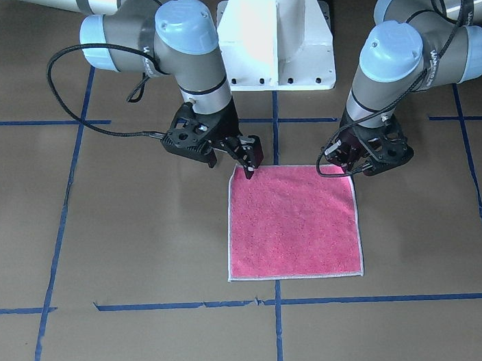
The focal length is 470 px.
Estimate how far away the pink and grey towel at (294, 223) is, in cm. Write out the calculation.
Edge pixels: (228, 223), (359, 223)
Physical size ~ 24.9 cm
Size in pixels = 359 - 228 = 131 px
Depth = focal length * physical size / size in pixels = 470 * 24.9 / 131 = 89.3 cm
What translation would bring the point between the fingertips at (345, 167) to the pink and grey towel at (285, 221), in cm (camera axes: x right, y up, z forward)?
-11.7, -10.8, -3.4
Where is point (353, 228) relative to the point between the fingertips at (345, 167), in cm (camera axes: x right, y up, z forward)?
1.3, -12.0, -3.2
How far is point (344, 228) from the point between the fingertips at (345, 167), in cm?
12.6
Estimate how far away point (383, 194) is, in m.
0.93
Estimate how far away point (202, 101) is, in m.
0.71
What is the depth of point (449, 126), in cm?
101.1
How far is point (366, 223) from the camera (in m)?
0.91
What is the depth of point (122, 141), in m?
0.96
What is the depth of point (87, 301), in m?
0.82
